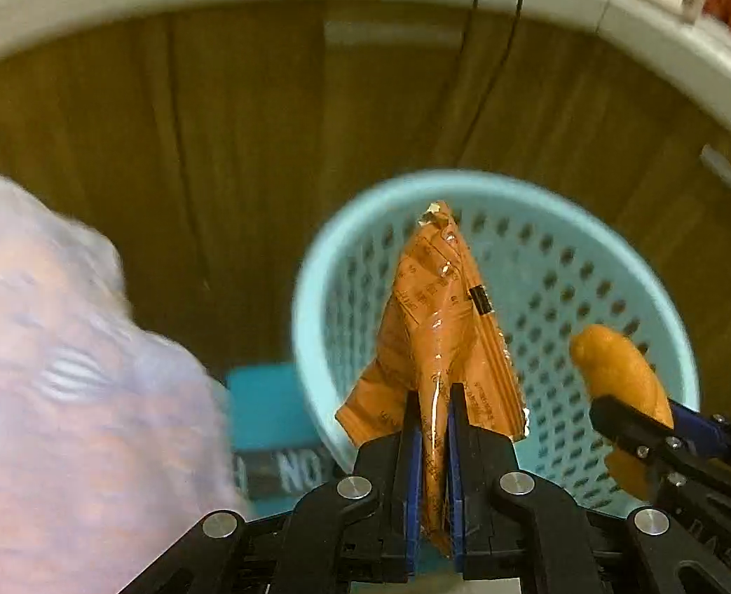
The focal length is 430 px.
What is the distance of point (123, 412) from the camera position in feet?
0.464

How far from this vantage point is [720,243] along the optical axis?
32.4 centimetres

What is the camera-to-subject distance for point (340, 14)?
30.9 cm

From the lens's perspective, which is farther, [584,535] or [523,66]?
[523,66]

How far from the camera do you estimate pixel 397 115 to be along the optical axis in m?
0.422

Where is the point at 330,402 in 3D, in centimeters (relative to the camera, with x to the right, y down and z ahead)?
(-1.7, 4.9, 19.7)

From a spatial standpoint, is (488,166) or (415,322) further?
(488,166)

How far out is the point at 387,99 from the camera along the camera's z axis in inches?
15.80

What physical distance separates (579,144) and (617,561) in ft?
1.765

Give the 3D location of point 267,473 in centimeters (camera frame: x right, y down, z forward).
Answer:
(-10.6, 17.9, 41.1)

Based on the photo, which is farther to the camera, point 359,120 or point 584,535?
point 359,120

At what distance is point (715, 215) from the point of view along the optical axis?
322 mm

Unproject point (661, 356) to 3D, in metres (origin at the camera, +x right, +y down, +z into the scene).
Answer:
(0.216, 0.045, 0.260)

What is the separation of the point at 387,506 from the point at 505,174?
1.856 feet

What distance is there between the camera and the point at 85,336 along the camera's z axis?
0.503 feet

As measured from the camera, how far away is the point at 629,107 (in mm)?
387

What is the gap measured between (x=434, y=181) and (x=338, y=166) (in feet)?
0.566

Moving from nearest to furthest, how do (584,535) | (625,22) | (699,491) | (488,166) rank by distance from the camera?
(584,535), (699,491), (625,22), (488,166)

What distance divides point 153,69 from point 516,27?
355 millimetres

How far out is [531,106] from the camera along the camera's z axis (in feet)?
1.561

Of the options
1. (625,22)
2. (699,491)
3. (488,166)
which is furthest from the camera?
(488,166)

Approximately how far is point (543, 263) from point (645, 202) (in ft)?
0.623
